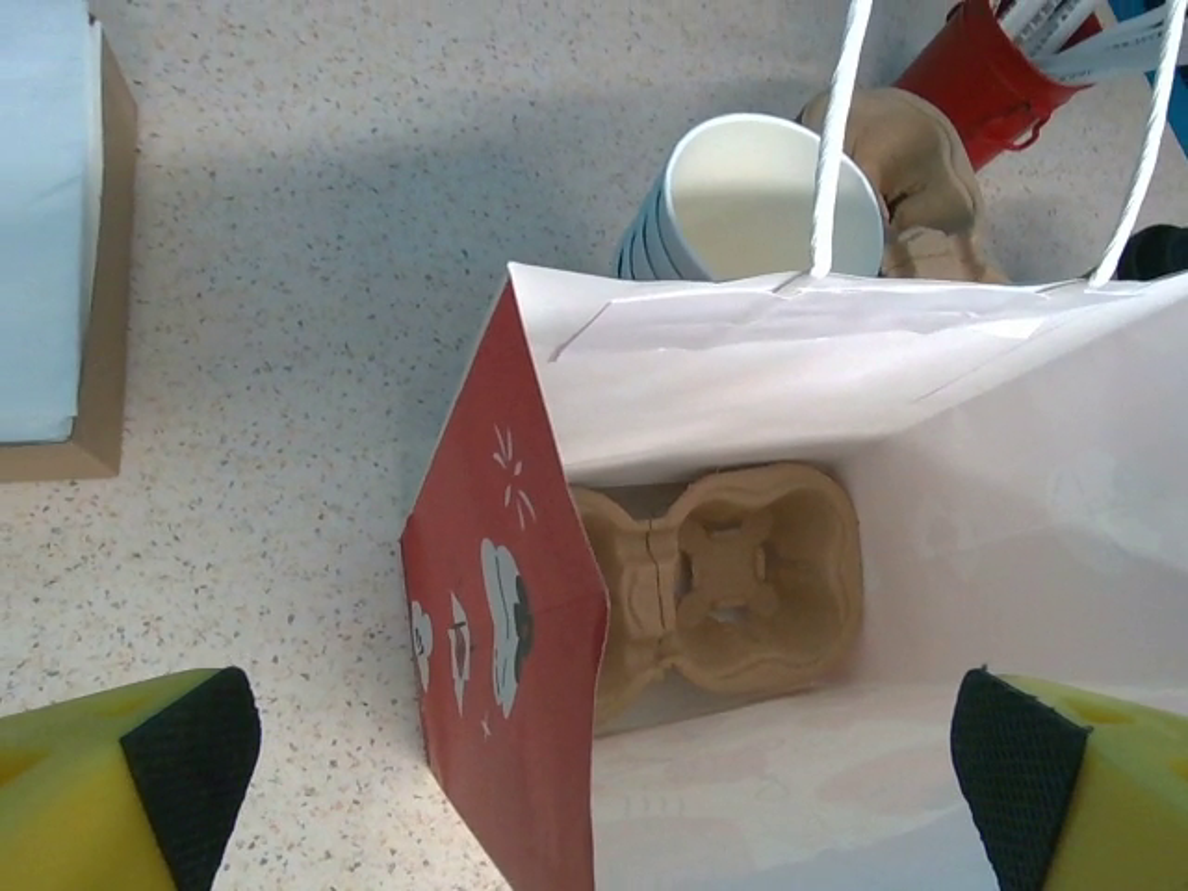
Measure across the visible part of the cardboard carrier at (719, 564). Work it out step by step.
Actual span ~ 10.8 cm
Edges: (709, 476), (736, 699)
Apparent span = sqrt((736 - 709)**2 + (699 - 476)**2) = 225 px
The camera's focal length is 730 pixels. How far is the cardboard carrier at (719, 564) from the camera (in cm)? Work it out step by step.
Depth = focal length * actual span / apparent span = 730 * 10.8 / 225 = 35.0 cm
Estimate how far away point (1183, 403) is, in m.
0.22
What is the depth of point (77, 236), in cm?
29.8
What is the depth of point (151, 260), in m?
0.36
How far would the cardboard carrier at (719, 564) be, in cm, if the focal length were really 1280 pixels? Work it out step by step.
Depth = focal length * actual span / apparent span = 1280 * 10.8 / 225 = 61.4 cm
